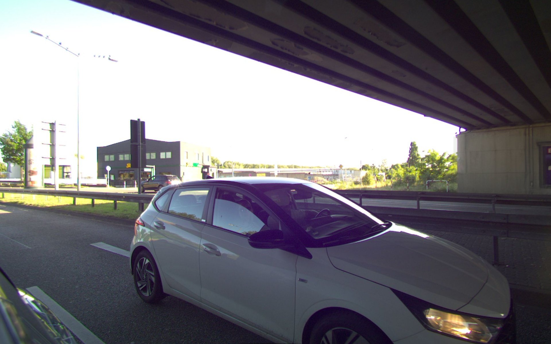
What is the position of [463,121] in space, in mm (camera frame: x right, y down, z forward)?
(14042, -3511, 20918)

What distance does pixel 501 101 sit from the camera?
16046 millimetres

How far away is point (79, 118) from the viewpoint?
1930 centimetres

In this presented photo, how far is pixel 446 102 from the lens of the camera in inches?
636

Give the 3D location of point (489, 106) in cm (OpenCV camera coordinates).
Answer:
(1164, -334, 1528)

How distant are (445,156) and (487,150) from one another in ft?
105

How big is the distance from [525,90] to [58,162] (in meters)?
30.2

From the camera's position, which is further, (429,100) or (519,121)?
(519,121)

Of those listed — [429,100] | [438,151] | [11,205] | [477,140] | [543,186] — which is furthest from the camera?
[438,151]

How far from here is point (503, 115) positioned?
17.4m

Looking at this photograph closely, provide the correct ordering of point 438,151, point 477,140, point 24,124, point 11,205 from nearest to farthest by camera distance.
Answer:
point 11,205 → point 477,140 → point 24,124 → point 438,151

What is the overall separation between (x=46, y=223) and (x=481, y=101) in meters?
19.3

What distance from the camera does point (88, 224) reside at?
30.1ft

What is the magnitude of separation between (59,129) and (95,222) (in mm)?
16056

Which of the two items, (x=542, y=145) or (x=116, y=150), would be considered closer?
(x=542, y=145)

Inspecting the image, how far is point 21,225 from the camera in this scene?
924cm

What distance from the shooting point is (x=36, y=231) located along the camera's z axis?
8.18 m

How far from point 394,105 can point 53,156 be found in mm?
23275

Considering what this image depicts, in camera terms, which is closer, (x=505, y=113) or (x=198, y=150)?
(x=505, y=113)

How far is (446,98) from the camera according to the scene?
1375 centimetres

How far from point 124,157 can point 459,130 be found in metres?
50.1

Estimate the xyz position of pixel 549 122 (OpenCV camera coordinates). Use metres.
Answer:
(17.94, -3.06, 18.48)

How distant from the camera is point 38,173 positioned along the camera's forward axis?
2662 centimetres
